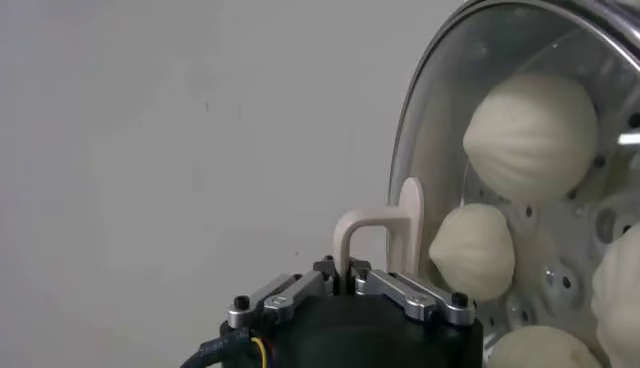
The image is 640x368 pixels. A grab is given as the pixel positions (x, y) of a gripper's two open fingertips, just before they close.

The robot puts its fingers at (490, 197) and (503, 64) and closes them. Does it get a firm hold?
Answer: No

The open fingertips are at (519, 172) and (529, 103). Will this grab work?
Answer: No

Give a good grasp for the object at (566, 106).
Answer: [[503, 82], [565, 199]]

